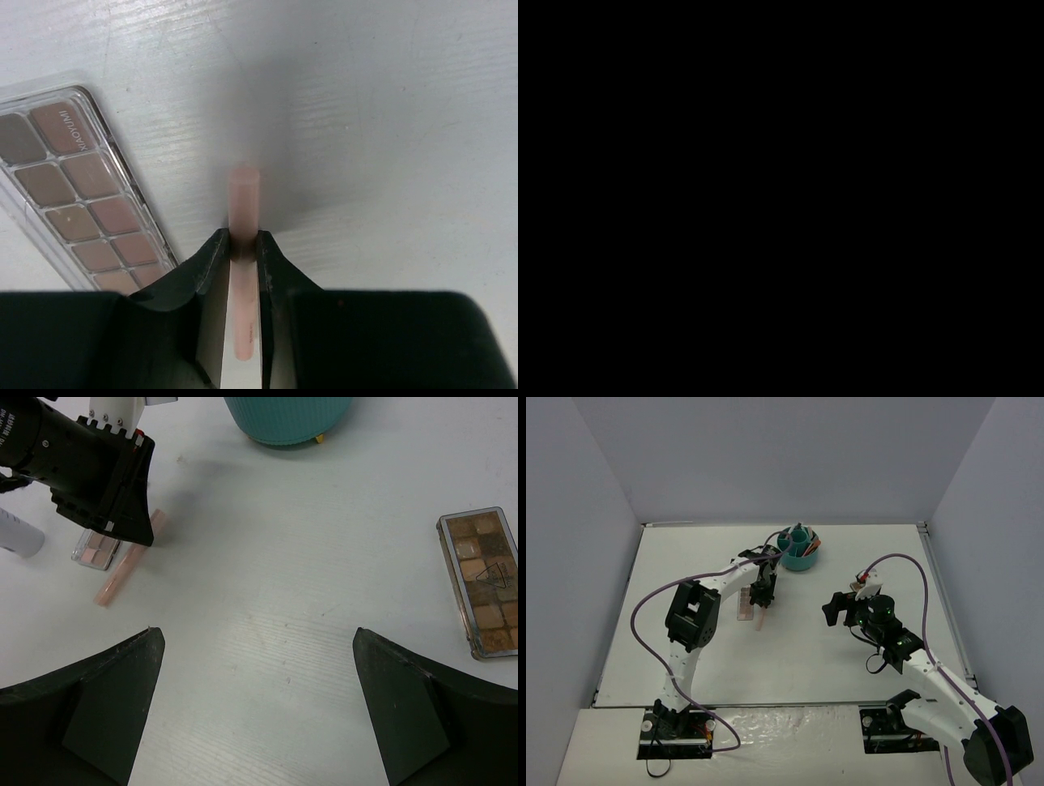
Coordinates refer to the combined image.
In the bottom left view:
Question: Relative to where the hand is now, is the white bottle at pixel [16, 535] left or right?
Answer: left

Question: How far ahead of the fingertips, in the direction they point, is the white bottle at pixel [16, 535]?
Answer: 0.227 meters

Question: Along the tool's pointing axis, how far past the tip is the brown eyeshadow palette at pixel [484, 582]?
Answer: 0.098 meters

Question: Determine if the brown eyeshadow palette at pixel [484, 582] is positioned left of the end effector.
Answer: no

